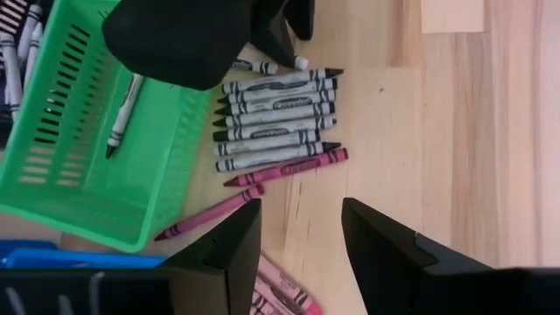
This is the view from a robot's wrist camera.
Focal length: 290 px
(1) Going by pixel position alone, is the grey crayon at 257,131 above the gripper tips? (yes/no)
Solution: Yes
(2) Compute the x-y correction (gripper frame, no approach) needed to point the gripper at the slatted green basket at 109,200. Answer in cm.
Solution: left by 14.2, down by 5.2
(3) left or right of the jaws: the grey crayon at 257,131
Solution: left
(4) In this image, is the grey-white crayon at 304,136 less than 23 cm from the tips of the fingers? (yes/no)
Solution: Yes
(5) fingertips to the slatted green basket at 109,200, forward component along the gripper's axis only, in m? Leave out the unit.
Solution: 0.100
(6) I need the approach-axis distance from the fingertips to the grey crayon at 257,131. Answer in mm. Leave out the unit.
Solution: 107
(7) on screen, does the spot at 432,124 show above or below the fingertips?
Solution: Above
